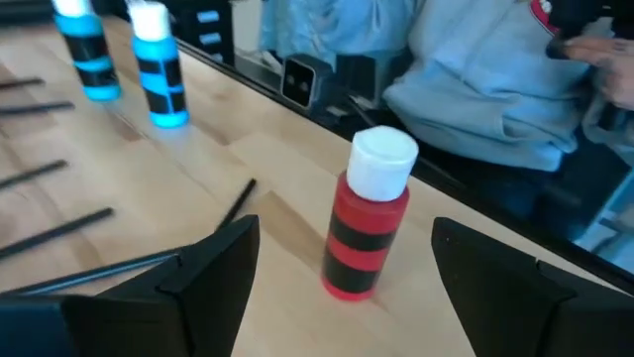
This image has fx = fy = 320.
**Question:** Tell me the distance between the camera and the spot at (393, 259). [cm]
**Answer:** 21.0

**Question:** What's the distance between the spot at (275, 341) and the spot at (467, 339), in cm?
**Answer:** 10.4

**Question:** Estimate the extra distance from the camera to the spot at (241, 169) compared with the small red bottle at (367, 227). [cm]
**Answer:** 12.0

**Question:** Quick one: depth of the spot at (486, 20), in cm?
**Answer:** 42.3

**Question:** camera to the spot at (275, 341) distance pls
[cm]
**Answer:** 16.3

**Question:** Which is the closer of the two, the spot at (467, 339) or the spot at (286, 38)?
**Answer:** spot at (467, 339)

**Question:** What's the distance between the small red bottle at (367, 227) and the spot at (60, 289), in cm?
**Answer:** 16.7

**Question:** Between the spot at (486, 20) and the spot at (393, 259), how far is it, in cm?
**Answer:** 38.2

